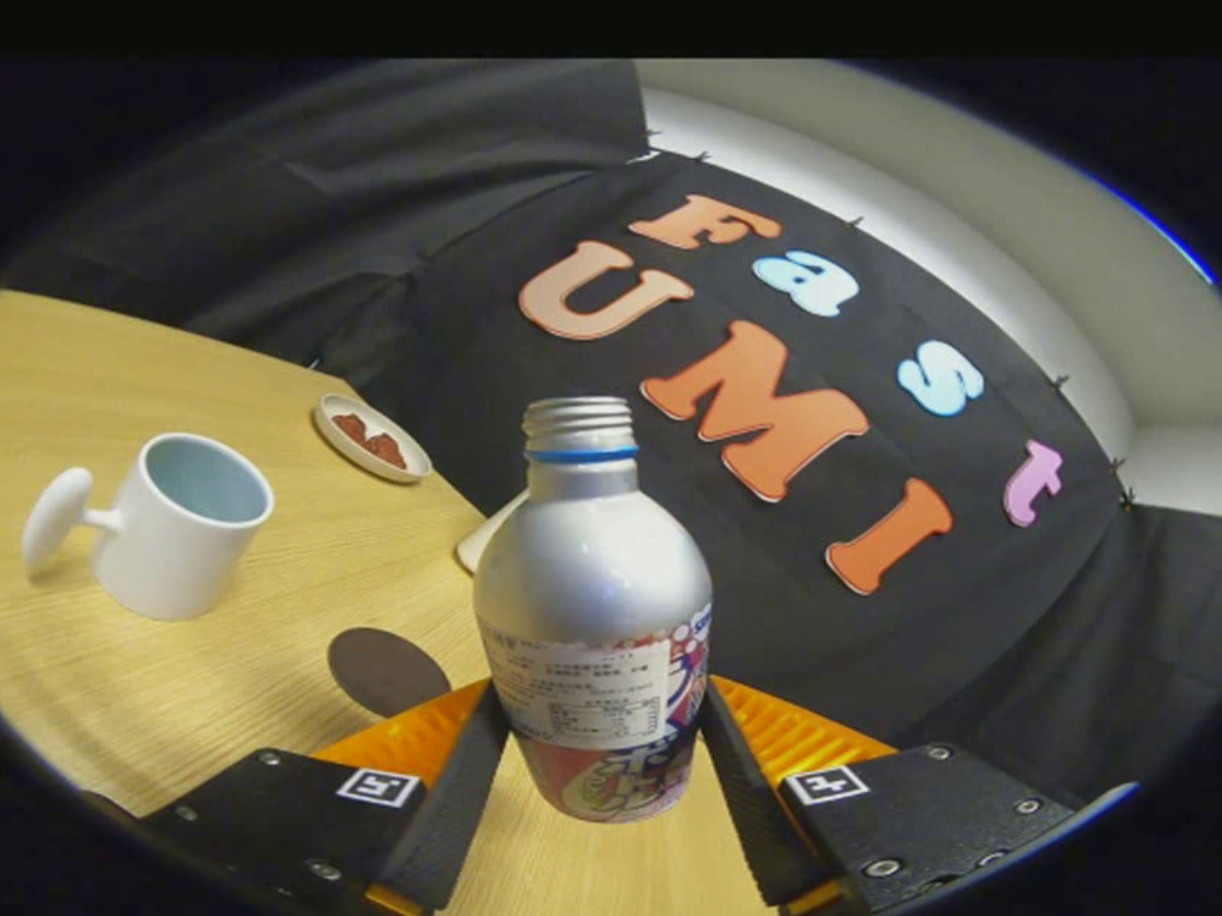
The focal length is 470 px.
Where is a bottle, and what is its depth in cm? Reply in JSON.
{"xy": [593, 616], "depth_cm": 10.0}
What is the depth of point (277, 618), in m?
0.220
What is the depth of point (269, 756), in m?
0.071
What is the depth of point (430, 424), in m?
0.913
